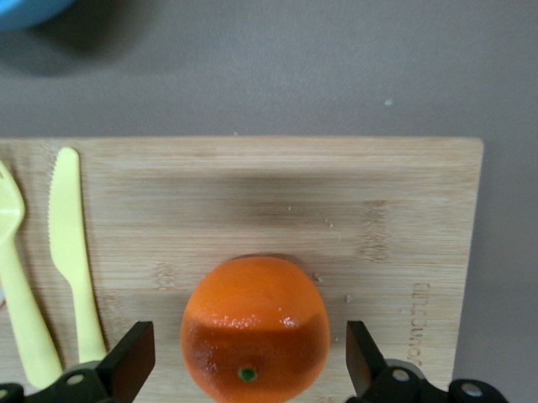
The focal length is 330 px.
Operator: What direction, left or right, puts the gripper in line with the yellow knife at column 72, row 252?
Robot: Left, judging by the image.
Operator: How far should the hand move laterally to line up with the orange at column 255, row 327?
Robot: About 0.3 cm to the right, I think.
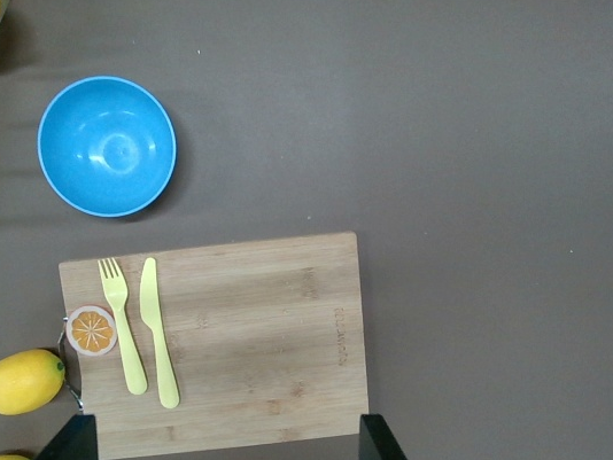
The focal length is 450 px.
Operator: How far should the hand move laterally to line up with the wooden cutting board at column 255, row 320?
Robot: About 0.8 cm to the right, I think.
